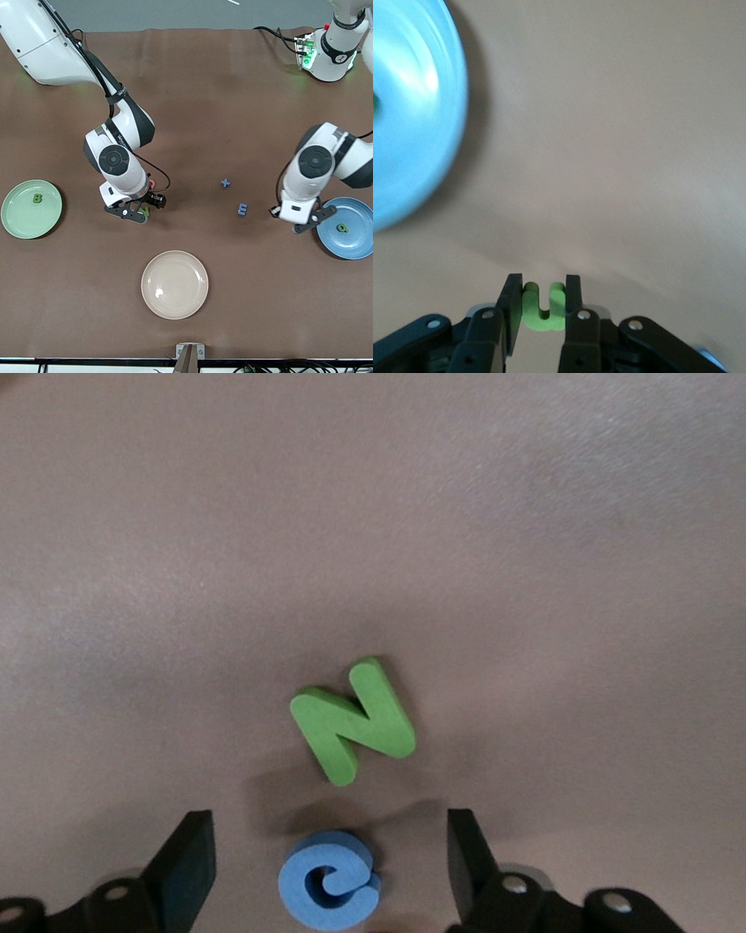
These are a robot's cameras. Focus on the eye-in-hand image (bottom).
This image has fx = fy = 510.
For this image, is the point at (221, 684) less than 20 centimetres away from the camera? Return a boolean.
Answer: True
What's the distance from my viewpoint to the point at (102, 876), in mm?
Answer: Approx. 178 millimetres.
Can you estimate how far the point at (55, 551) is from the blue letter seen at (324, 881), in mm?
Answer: Approx. 135 millimetres.
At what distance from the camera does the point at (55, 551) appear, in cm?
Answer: Approx. 15.7 centimetres.
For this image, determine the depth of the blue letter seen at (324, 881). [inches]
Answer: Approx. 6.5 inches.
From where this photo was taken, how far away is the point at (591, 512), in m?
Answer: Approx. 0.146 metres.
